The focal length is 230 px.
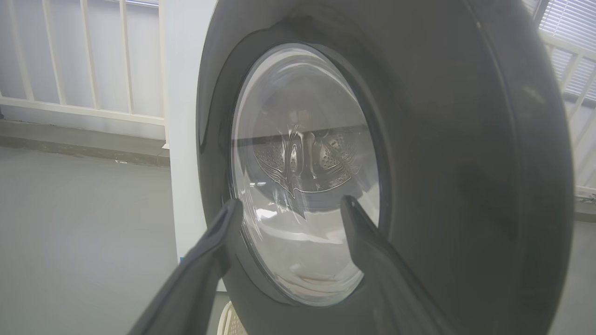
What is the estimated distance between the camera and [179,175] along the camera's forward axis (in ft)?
1.558

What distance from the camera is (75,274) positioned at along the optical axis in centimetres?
61.4

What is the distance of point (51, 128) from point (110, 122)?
36.6 cm

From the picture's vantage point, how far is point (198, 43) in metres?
0.381

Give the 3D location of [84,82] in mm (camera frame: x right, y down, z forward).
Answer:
(-1169, -533, 1207)

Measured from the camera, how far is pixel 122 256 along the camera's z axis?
700mm

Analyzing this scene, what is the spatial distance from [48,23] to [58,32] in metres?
0.062

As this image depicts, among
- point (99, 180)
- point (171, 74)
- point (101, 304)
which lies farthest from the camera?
point (99, 180)

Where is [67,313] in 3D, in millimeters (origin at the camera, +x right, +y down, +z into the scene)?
(-551, 321, 517)

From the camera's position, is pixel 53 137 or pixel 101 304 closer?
pixel 101 304

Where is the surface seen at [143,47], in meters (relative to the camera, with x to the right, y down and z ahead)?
(-0.802, -0.687, 1.163)

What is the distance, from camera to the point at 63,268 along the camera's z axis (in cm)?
62.0

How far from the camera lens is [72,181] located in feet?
3.326

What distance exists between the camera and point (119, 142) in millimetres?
1324

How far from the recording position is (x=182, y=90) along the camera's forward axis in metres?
0.408

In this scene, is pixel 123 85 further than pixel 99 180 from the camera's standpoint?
Yes

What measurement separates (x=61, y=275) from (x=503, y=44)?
37.40 inches

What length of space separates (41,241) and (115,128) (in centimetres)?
92.1

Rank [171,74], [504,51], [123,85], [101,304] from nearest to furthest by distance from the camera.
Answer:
[504,51], [171,74], [101,304], [123,85]

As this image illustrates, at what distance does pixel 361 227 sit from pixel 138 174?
1387mm

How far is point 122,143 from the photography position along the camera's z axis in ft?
4.329

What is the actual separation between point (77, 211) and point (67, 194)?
0.159m

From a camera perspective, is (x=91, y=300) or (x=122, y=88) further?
(x=122, y=88)
